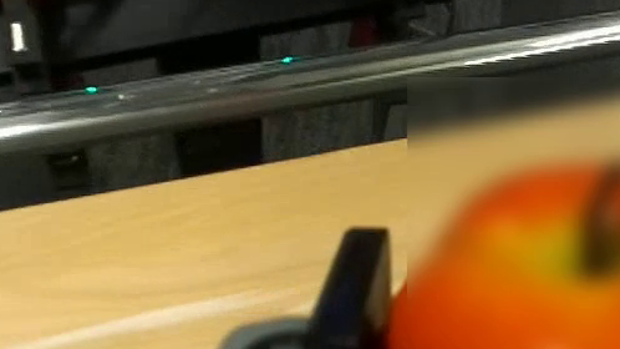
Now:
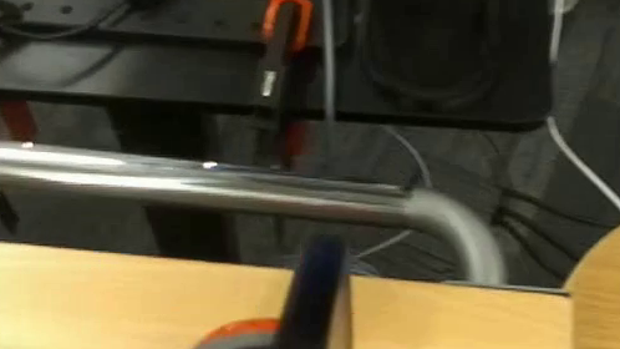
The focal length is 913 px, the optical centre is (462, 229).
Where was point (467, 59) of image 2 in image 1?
out of view
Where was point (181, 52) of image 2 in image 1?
out of view
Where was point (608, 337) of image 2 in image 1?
out of view
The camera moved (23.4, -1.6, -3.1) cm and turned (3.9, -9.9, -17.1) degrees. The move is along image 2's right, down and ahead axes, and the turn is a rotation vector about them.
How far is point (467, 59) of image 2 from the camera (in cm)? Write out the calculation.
Match in image 1: out of view, so can't triangulate
Depth ≈ 66.8 cm
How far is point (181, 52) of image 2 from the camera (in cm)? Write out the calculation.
Match in image 1: out of view, so can't triangulate
Depth ≈ 64.5 cm
